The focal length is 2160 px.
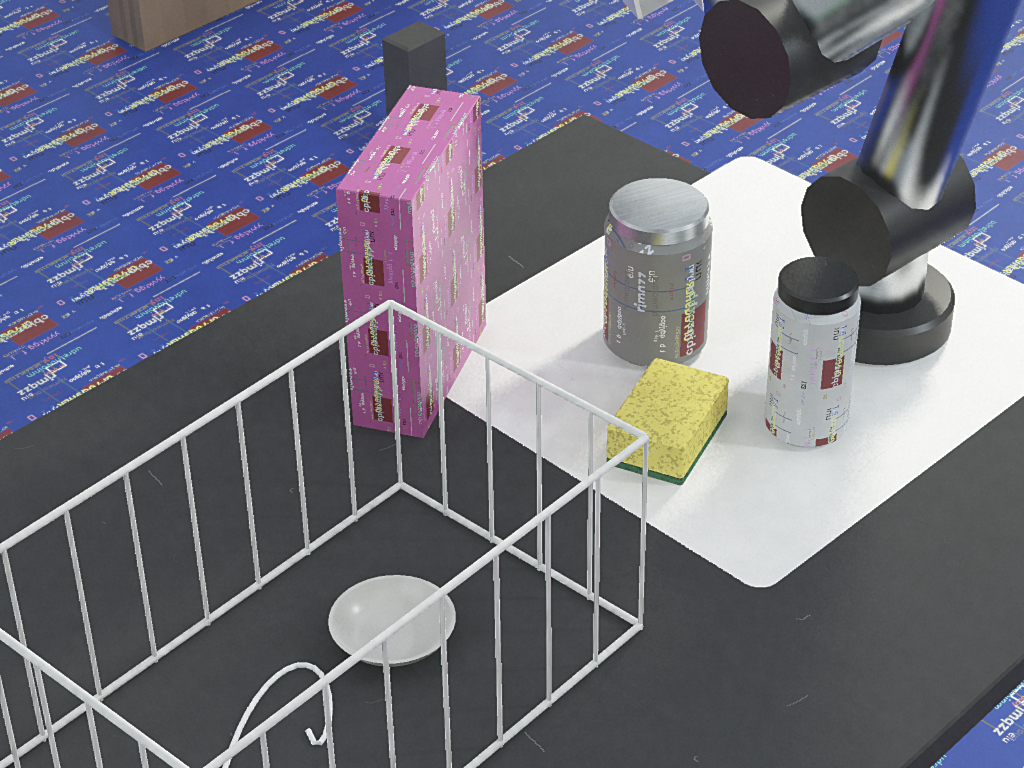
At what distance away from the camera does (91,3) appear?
372.5cm

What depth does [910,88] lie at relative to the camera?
1602mm

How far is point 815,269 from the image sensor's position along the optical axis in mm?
1611

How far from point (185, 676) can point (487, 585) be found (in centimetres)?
22.5

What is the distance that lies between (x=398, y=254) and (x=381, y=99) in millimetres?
1907

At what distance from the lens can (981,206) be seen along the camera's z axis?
317.7 cm

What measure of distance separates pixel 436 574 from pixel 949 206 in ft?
1.663

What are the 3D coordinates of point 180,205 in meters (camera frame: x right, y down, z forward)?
(-0.493, -0.265, 3.209)

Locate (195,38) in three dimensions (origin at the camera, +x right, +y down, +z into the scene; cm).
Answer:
(-53.1, -57.9, 362.0)

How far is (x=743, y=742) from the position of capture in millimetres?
1426

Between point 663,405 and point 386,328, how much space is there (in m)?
0.220

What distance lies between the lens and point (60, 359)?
2909 millimetres

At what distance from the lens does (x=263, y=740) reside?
1.210 m

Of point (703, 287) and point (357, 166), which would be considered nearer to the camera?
point (357, 166)

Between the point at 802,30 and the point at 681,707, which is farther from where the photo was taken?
the point at 802,30

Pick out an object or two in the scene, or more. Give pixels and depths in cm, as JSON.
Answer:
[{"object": "box", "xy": [413, 254], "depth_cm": 157.7}]

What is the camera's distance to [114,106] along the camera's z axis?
11.299 ft
